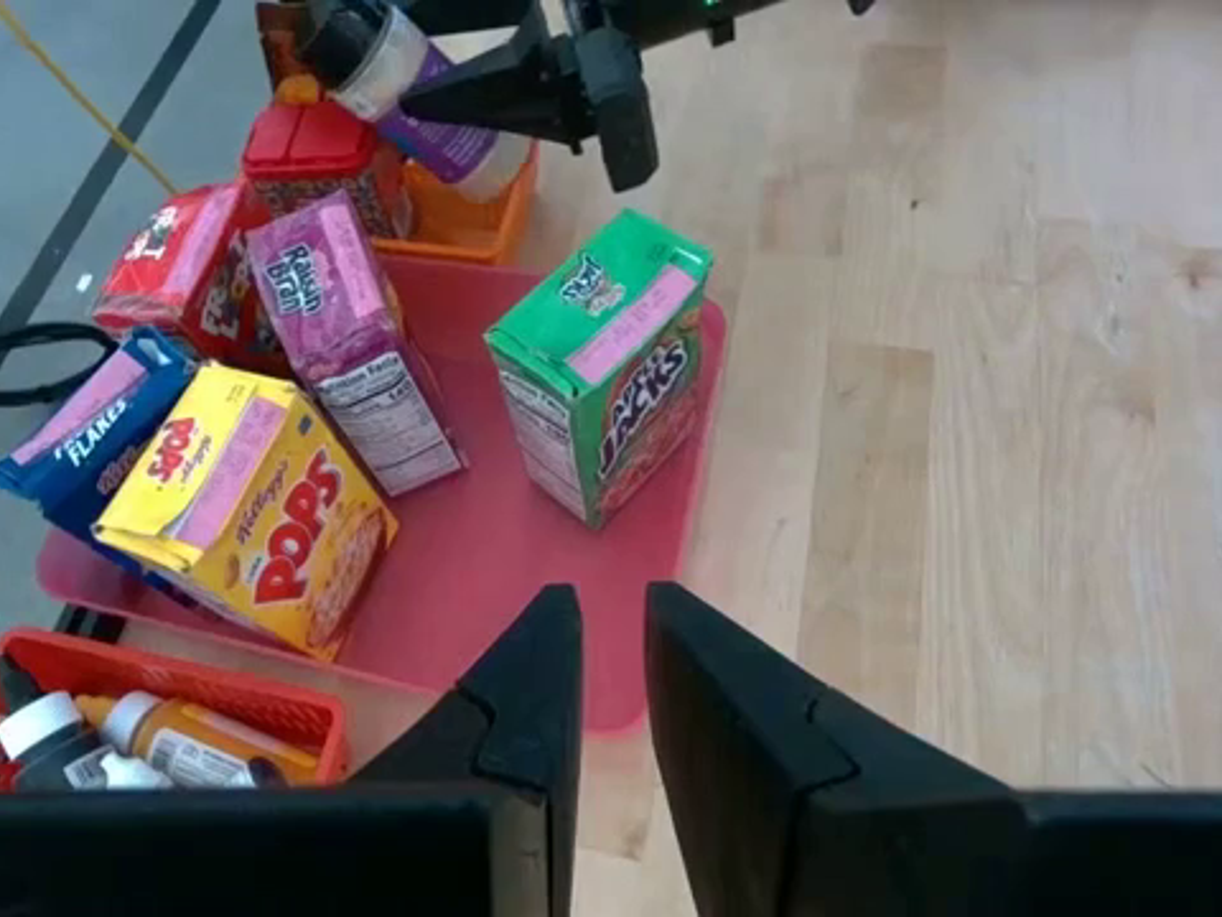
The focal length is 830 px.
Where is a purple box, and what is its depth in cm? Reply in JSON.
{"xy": [355, 345], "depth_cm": 28.8}
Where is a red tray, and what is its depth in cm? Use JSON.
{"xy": [151, 686], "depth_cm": 33.4}
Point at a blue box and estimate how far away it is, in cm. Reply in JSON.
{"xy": [90, 421], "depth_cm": 28.1}
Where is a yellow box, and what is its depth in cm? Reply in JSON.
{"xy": [253, 497], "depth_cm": 27.6}
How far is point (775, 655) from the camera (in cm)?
8.2
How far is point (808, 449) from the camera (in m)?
0.377
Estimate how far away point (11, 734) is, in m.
0.306
